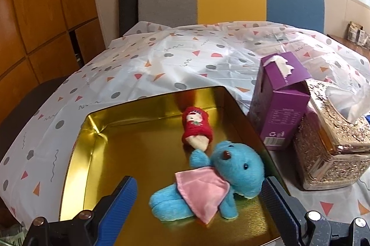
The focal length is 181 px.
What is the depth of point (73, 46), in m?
0.972
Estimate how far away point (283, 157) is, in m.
0.276
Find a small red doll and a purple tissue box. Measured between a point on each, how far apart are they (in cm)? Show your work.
Small red doll: at (197, 128), depth ≈ 26.9 cm
Purple tissue box: at (280, 98), depth ≈ 21.8 cm
Difference across the image ≈ 11.6 cm
Depth difference = 26.9 − 21.8 = 5.1 cm
Total distance = √(difference across the image² + depth difference²) = √(11.6² + 5.1²) = 12.7 cm
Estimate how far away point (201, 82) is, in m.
0.439
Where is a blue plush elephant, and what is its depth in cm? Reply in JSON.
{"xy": [223, 181], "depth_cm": 20.8}
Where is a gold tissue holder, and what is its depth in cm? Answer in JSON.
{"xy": [338, 146], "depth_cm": 16.8}
